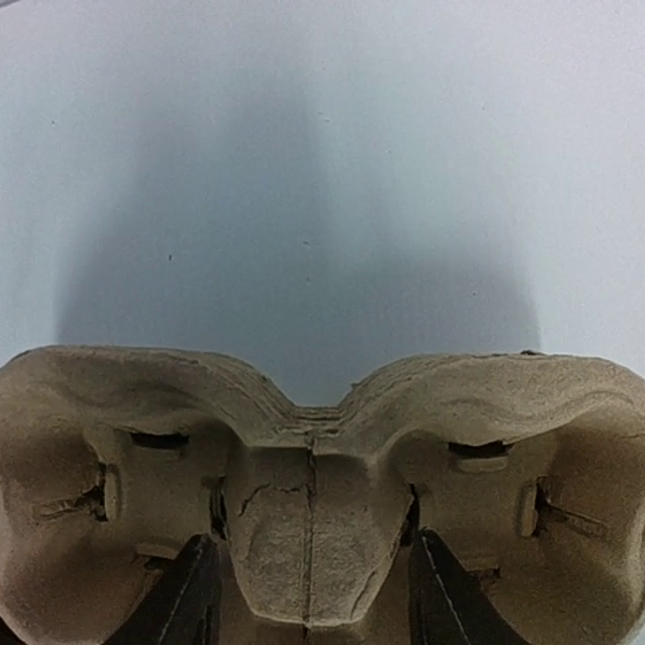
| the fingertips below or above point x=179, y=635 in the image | Above. |
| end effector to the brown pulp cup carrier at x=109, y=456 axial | 5 centimeters. |
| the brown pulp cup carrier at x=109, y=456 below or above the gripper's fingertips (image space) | Above. |
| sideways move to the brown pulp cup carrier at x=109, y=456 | Left 7 centimeters. |
